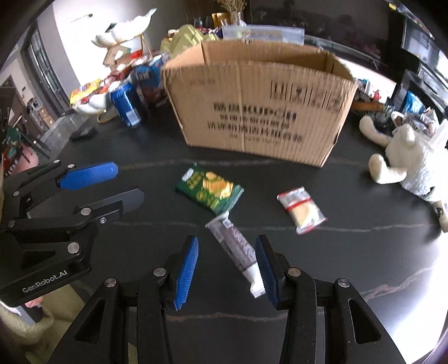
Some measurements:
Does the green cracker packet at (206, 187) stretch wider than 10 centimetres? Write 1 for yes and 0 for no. 0
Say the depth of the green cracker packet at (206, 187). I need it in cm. about 23.5 centimetres
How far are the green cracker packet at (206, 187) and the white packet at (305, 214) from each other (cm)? about 13.6 centimetres
